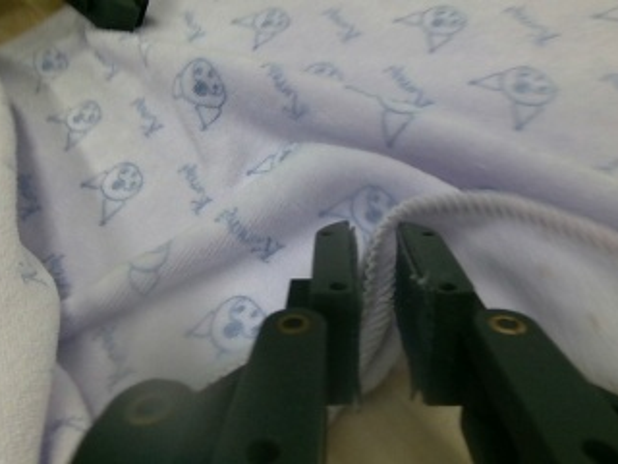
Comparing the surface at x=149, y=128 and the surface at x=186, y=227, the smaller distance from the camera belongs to the surface at x=186, y=227.
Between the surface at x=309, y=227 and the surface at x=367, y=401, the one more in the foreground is the surface at x=367, y=401.
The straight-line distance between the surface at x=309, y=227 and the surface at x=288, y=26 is 12.6 cm.
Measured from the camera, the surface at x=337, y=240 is 9.8 cm away.
